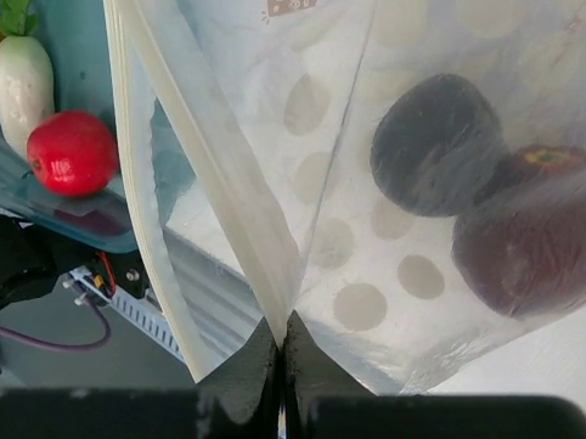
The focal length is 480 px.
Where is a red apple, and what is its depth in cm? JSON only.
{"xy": [72, 148], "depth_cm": 43.7}
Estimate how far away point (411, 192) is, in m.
0.342
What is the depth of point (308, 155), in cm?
37.4
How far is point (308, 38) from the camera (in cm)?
33.9
